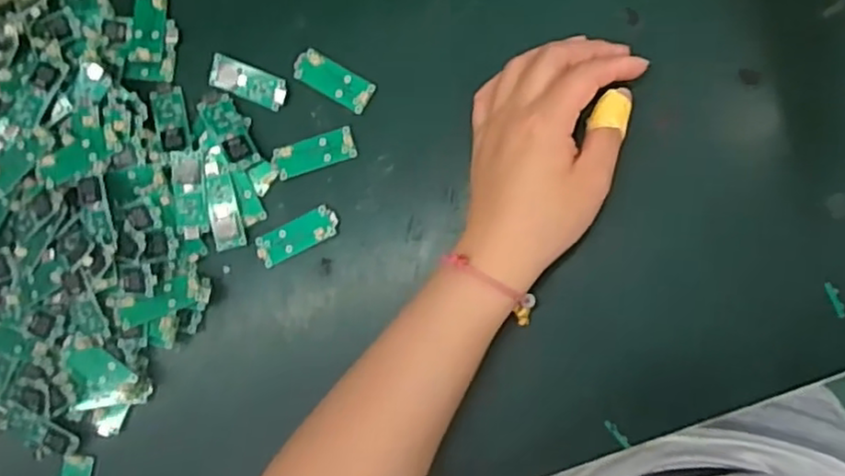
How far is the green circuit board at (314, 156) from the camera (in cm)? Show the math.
Opposite edges: (273, 166), (353, 140)
Physical span ≈ 5.1 cm
Span in the image = √((353 − 273)² + (166 − 140)²) = 84 px
Focal length ≈ 670 px
Depth = focal length × physical span / span in the image = 670 × 5.1 / 84 = 40.7 cm
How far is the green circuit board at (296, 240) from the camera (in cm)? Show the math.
Opposite edges: (257, 256), (336, 215)
Physical span ≈ 5.3 cm
Span in the image = √((336 − 257)² + (256 − 215)²) = 89 px
Depth = focal length × physical span / span in the image = 670 × 5.3 / 89 = 39.9 cm
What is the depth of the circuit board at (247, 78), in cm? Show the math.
Opposite edges: (211, 68), (286, 98)
Physical span ≈ 5.0 cm
Span in the image = √((286 − 211)² + (98 − 68)²) = 81 px
Depth = focal length × physical span / span in the image = 670 × 5.0 / 81 = 41.4 cm
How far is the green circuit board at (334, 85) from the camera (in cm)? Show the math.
Opposite edges: (296, 59), (369, 101)
Physical span ≈ 5.1 cm
Span in the image = √((369 − 296)² + (101 − 59)²) = 84 px
Depth = focal length × physical span / span in the image = 670 × 5.1 / 84 = 40.7 cm
